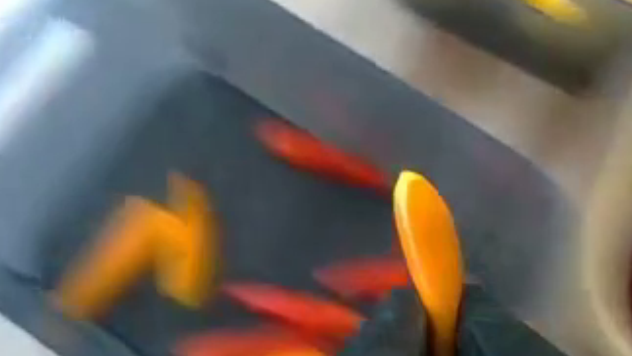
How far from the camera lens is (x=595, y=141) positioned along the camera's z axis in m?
0.286

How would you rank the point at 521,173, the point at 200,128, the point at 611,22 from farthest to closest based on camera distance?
1. the point at 200,128
2. the point at 611,22
3. the point at 521,173

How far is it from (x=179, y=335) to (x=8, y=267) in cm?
7.4

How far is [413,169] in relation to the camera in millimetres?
259

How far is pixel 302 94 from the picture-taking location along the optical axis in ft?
0.894

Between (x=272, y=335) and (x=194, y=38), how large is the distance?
0.134m

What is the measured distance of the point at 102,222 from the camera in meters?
0.286

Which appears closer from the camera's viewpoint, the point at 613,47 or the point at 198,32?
the point at 613,47

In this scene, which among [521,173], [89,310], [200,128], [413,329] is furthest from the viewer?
[200,128]

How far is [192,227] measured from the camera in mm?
272

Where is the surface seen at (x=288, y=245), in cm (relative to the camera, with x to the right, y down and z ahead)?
(-1.1, 3.0, 27.9)

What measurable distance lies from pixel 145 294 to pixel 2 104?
0.092 m

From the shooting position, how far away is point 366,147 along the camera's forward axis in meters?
0.273

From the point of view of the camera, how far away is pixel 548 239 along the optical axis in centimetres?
19.5

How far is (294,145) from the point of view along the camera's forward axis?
0.945 ft

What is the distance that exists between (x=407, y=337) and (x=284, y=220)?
0.203m

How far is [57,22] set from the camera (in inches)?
9.48

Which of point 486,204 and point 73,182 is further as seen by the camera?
point 73,182

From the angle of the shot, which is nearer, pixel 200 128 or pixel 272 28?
pixel 272 28

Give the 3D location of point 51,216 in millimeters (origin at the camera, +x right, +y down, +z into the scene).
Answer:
(-114, 17, 288)

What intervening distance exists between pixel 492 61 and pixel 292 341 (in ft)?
0.529

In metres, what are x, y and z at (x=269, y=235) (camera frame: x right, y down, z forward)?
(-0.020, 0.026, 0.281)
